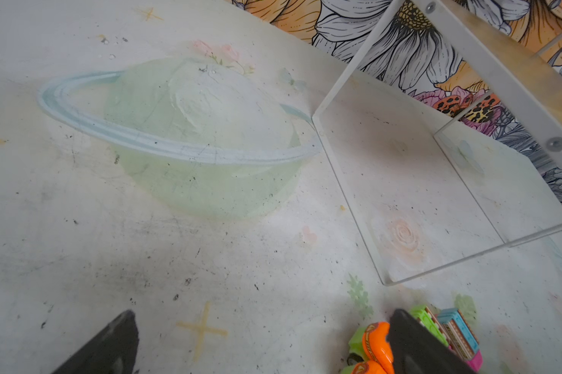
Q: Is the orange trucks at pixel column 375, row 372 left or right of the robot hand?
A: Right.
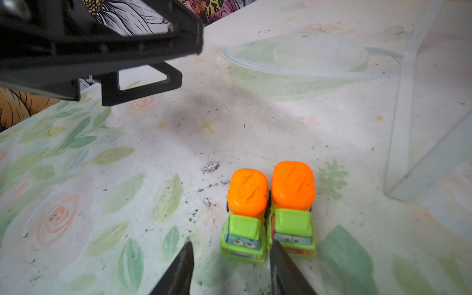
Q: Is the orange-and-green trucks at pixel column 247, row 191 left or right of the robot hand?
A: Right.
